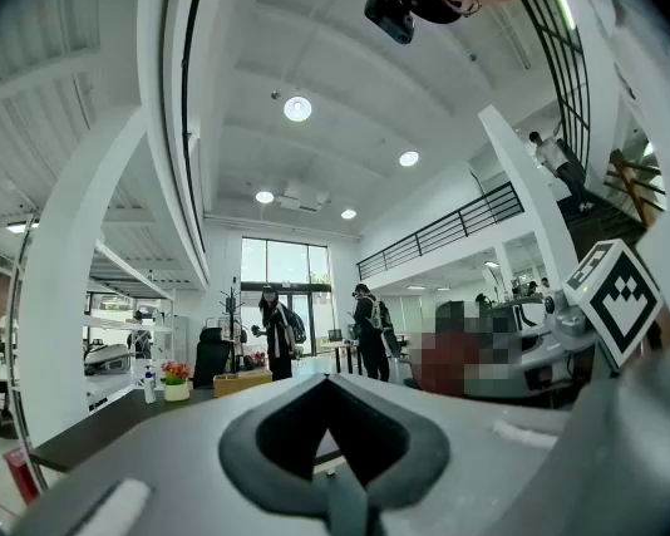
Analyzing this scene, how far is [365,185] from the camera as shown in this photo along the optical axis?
5773 millimetres

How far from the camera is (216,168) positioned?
446.6 centimetres

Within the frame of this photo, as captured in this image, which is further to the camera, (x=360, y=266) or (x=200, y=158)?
(x=360, y=266)

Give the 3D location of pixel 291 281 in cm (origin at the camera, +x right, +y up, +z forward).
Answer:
(-152.8, -48.5, 653.2)

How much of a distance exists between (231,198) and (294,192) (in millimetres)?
2285

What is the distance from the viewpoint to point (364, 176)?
214.05 inches

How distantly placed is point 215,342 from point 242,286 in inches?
169.29

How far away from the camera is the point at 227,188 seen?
5254mm

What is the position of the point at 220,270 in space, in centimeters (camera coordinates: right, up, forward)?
(-348.6, -4.6, 516.9)

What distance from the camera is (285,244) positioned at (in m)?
6.912

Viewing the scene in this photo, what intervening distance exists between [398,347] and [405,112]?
486.5 cm

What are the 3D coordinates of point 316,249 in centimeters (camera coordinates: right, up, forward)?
(-72.4, 76.0, 752.2)

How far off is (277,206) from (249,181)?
4.128ft

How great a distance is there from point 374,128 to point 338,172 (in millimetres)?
1625

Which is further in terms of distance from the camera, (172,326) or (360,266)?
(360,266)

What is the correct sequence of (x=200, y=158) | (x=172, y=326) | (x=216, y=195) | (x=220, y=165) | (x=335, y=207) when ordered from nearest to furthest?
(x=172, y=326)
(x=200, y=158)
(x=220, y=165)
(x=216, y=195)
(x=335, y=207)

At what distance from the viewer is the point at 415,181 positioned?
18.045 feet

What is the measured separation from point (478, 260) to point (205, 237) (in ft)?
25.282

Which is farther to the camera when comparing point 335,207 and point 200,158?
point 335,207

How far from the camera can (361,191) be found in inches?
236.84

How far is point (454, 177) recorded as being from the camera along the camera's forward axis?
14.531ft

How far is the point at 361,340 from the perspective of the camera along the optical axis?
2.608 meters

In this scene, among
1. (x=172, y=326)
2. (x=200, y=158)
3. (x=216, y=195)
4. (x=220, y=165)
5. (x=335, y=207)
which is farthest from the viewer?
(x=335, y=207)
